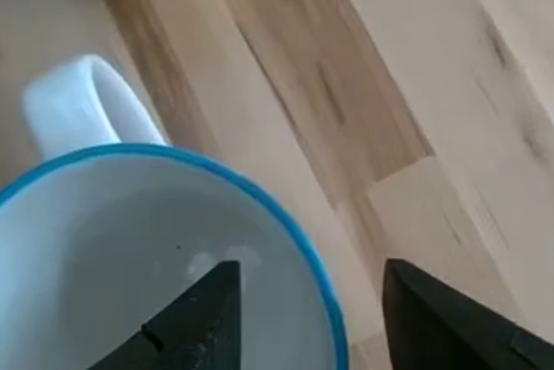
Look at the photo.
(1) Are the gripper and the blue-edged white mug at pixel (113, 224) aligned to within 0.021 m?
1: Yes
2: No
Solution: 2: No
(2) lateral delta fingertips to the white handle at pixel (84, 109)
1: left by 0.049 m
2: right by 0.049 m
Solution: 1: left by 0.049 m
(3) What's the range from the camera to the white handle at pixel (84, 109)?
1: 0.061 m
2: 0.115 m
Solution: 2: 0.115 m
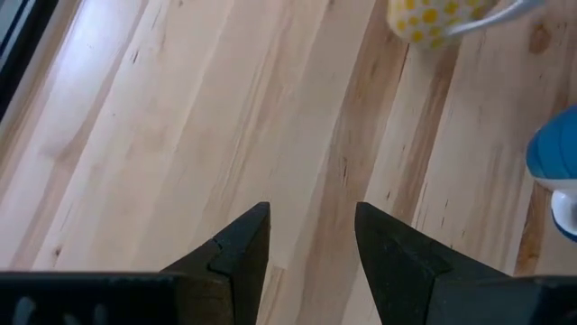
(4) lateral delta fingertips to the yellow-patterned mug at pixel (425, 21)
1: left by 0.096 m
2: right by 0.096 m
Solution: 2: right by 0.096 m
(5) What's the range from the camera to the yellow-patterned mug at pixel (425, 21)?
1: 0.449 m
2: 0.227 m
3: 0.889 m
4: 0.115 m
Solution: 2: 0.227 m
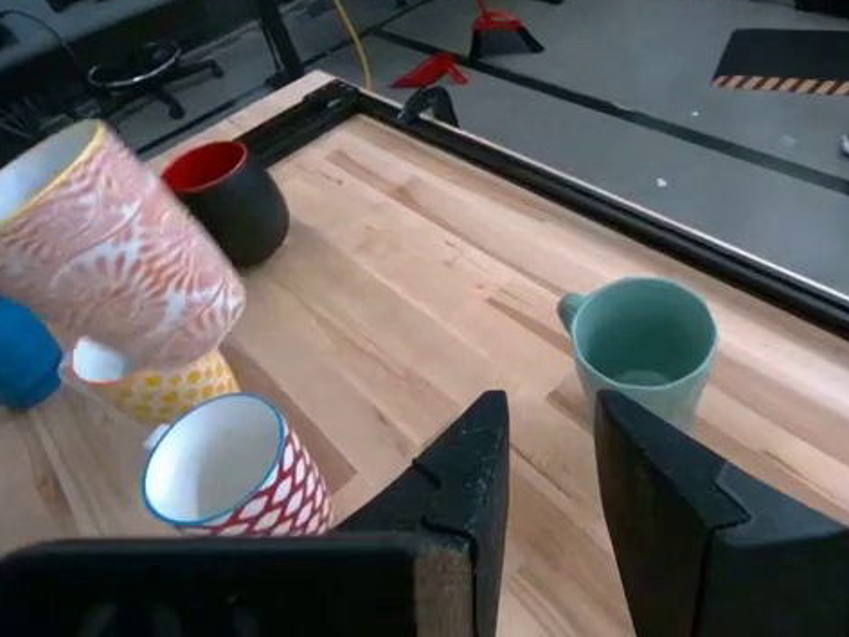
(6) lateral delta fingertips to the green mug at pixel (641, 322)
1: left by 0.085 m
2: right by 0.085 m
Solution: 2: right by 0.085 m
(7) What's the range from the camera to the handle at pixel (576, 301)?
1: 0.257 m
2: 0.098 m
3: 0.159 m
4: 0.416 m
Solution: 4: 0.416 m
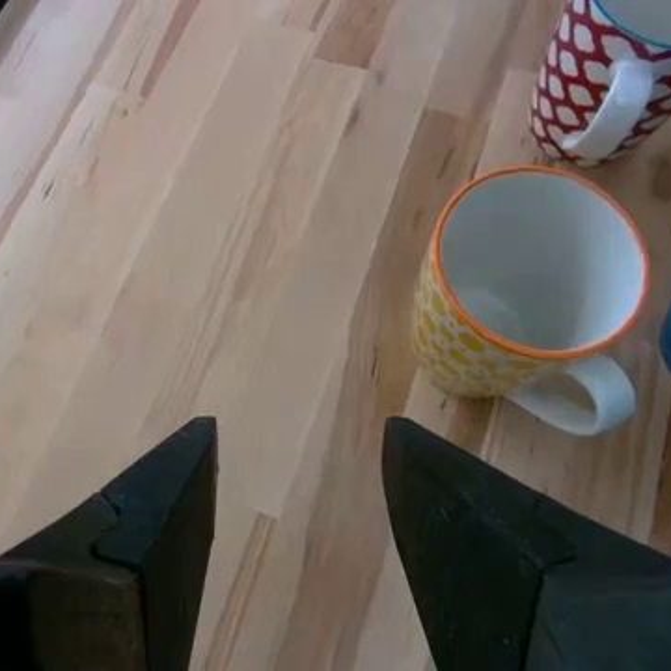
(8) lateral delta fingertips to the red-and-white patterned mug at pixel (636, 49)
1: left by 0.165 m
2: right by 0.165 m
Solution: 2: right by 0.165 m
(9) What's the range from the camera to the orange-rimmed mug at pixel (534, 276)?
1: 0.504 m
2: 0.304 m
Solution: 2: 0.304 m
